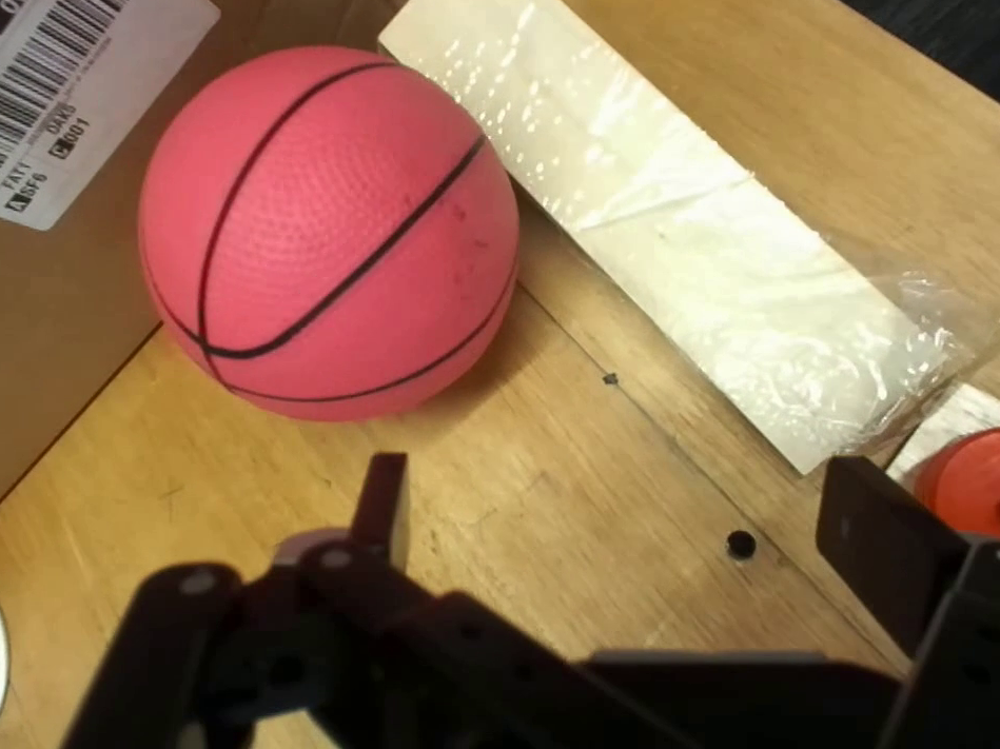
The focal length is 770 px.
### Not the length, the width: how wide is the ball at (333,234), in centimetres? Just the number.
10.6

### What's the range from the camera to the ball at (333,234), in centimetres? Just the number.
19.2

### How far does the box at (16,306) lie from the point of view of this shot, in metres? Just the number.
0.299

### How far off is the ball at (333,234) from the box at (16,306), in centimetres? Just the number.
17.8

